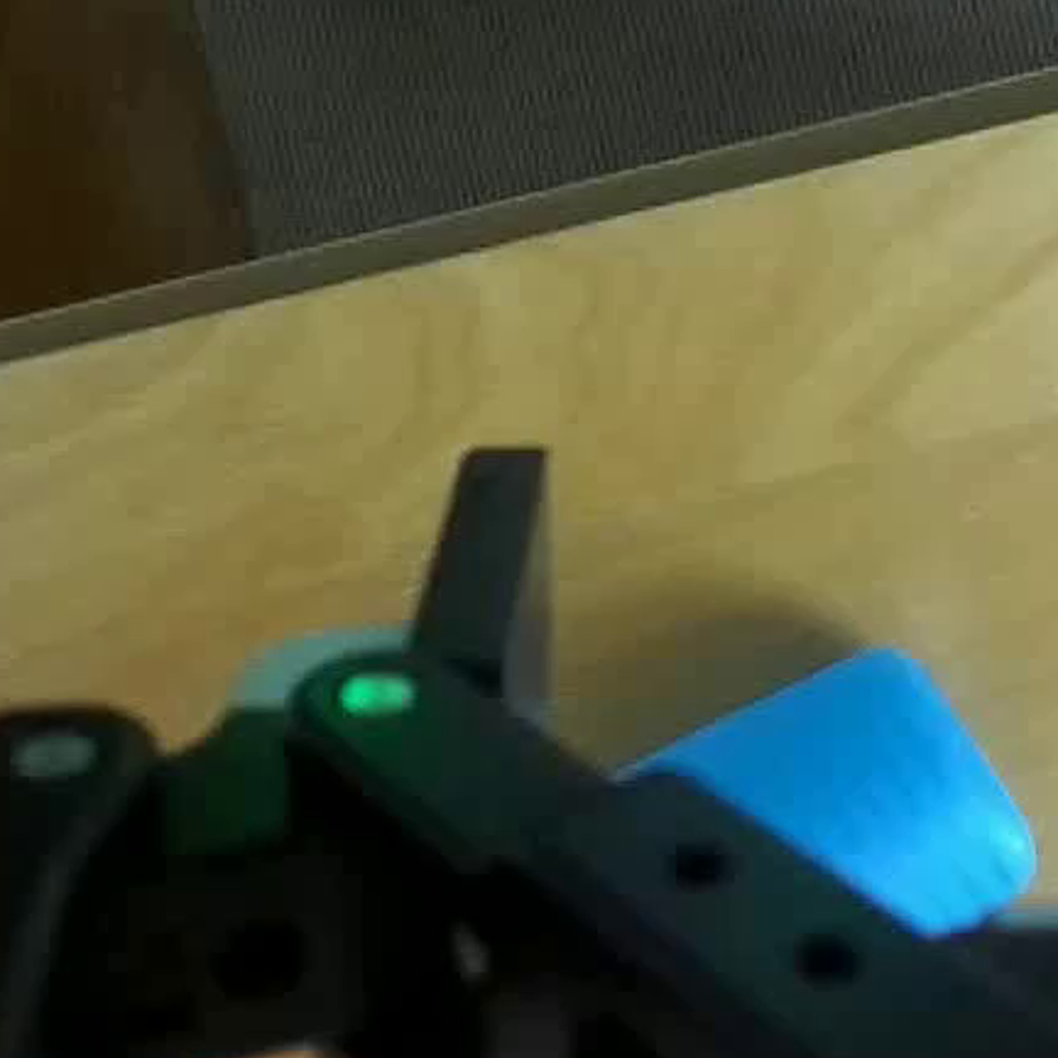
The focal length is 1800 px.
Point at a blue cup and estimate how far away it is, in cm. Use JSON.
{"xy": [860, 794], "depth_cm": 35.1}
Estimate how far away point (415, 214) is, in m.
1.191
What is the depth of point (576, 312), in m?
0.408
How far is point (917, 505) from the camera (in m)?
0.406
